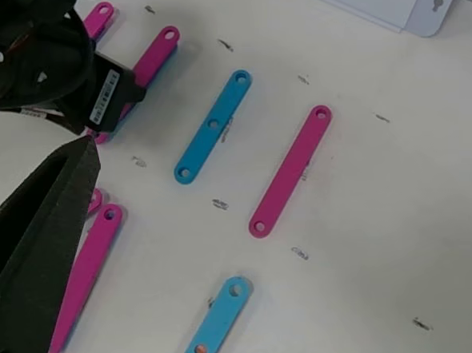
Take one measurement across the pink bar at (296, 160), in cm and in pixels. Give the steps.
Actual size ≈ 12.9 cm
Opposite edges: (254, 236), (326, 107)
Size in pixels = sqrt((326 - 254)^2 + (236 - 107)^2) = 148 px
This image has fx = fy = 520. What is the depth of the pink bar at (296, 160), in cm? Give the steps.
Depth = focal length * actual size / size in pixels = 520 * 12.9 / 148 = 45.3 cm
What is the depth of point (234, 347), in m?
0.390
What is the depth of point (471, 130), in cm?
44.1
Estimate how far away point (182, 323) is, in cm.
39.9
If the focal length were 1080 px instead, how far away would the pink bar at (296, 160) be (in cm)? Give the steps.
Depth = focal length * actual size / size in pixels = 1080 * 12.9 / 148 = 94.1 cm
